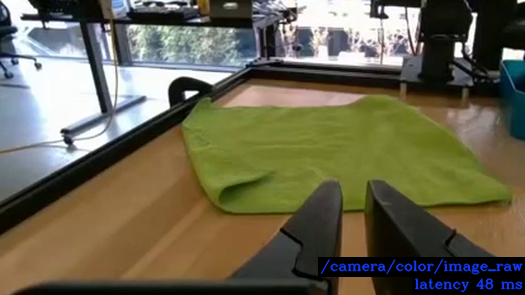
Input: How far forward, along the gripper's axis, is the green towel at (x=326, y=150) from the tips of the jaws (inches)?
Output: 15.2 inches
